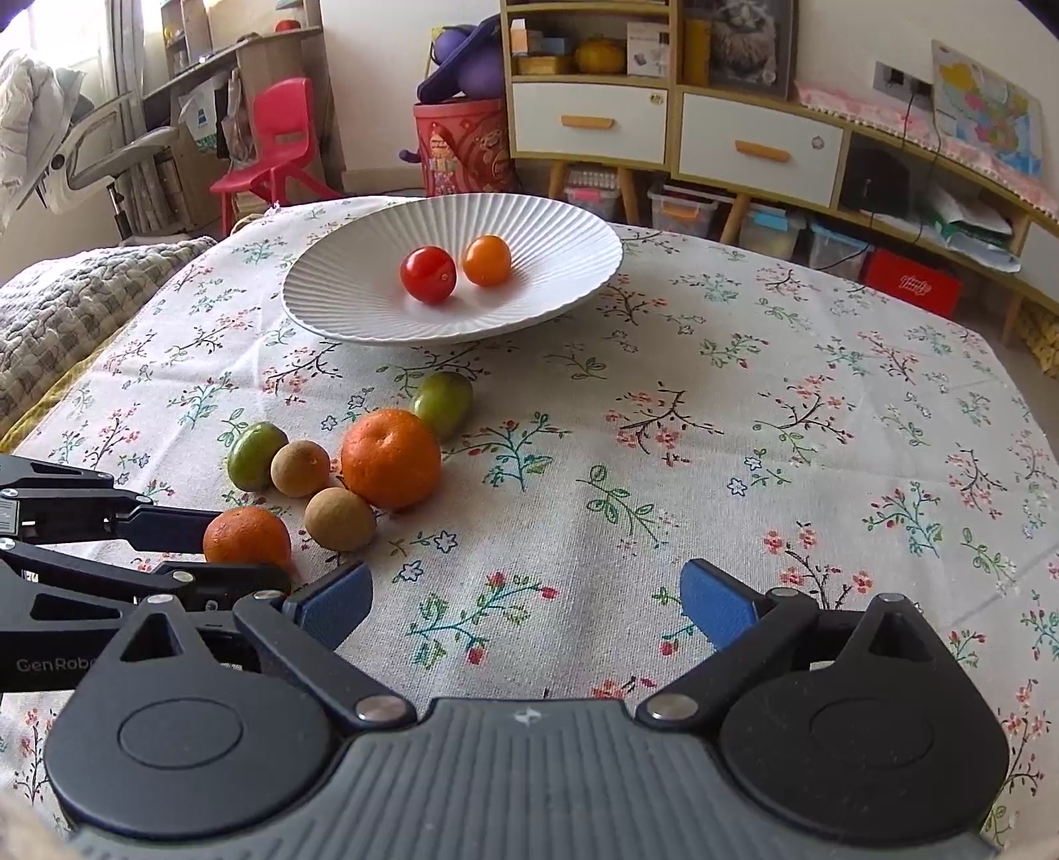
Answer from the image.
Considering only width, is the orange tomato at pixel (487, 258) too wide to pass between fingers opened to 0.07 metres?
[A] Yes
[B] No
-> [B] No
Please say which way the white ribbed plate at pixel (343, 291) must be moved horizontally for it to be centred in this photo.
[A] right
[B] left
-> [A] right
